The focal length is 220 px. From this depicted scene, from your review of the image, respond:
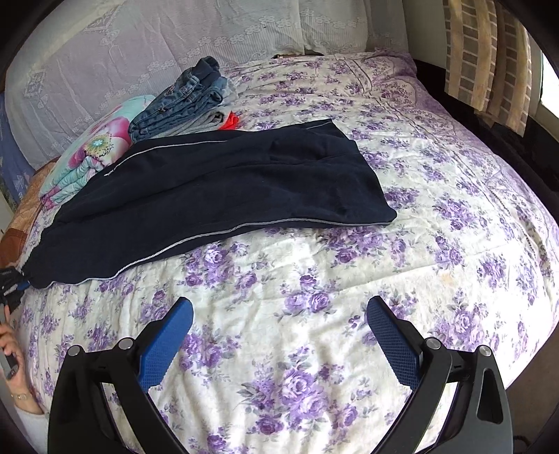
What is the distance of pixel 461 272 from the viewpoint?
17.0 cm

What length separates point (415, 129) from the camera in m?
0.391

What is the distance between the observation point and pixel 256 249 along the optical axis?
0.743 ft

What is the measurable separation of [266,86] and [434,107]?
0.545 meters

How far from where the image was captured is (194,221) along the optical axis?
0.262 metres

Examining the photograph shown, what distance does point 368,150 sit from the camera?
1.090 feet

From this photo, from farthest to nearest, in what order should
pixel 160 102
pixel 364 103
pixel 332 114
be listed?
1. pixel 364 103
2. pixel 332 114
3. pixel 160 102

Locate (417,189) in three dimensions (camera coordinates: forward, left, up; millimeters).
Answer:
(258, -195, 69)

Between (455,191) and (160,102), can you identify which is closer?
(455,191)

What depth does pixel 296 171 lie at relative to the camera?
29.3 centimetres

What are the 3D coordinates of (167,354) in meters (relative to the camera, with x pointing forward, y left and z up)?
(0.075, 0.050, -0.052)

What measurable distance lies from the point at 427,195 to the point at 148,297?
38.1cm

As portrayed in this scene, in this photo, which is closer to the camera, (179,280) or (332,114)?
(179,280)

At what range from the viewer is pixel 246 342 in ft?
0.540

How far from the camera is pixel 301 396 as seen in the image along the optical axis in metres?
0.133

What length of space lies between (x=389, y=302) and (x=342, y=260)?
0.209 ft

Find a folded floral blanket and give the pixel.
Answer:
[91, 157]

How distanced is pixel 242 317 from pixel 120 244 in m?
0.230
